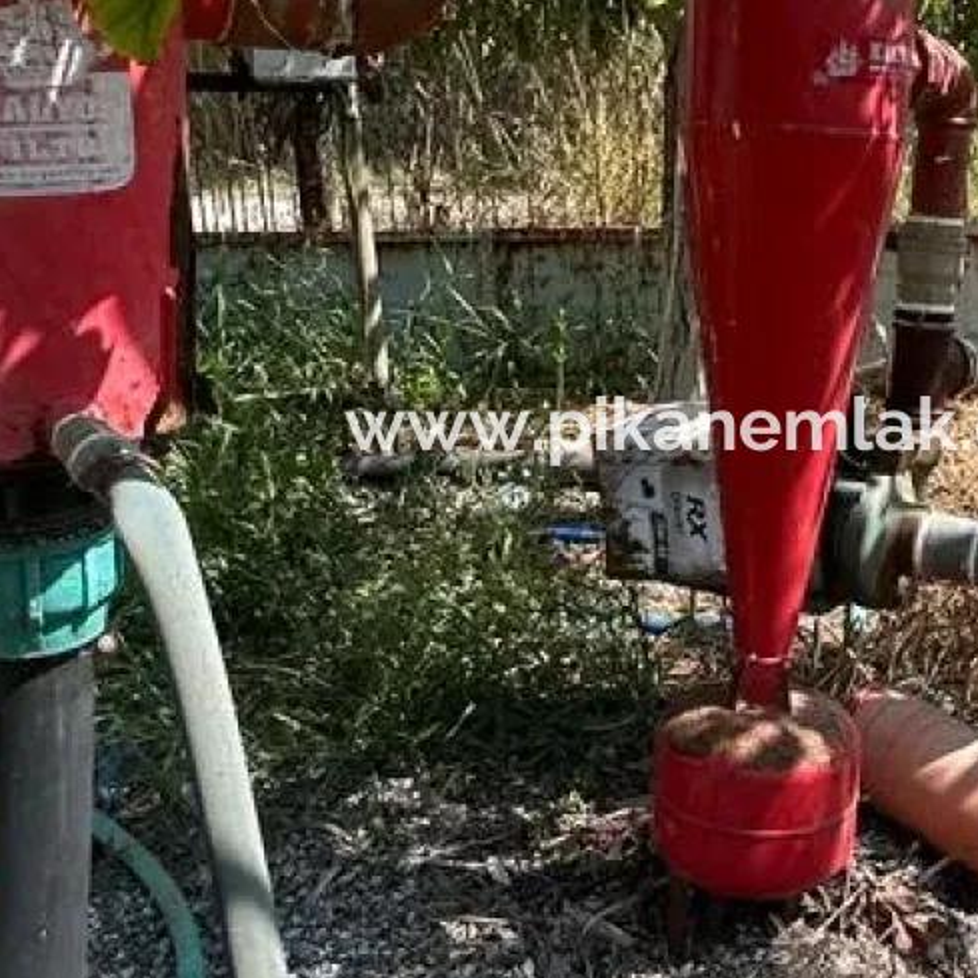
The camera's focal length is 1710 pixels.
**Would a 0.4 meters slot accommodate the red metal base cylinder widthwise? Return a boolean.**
True

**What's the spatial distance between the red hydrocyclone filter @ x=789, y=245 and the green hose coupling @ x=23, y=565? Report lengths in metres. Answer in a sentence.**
It comes to 0.84 meters.

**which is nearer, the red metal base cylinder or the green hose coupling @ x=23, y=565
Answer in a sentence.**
It looks like the green hose coupling is nearer.

